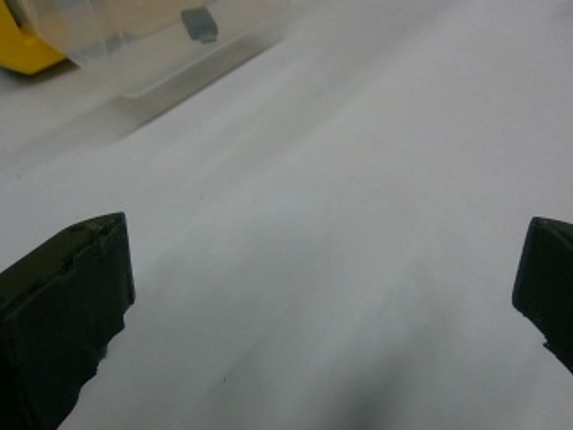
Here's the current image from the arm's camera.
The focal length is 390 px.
how far away is pixel <280, 307> from the camera in this shot
0.141 m

Quick one: depth of pixel <430, 99>?
0.216 m

Work out how far pixel <262, 371> is from the camera's viewpoint.
0.128 m

Does pixel <466, 110> or pixel <400, 33> sit farther from the camera?
Pixel <400, 33>

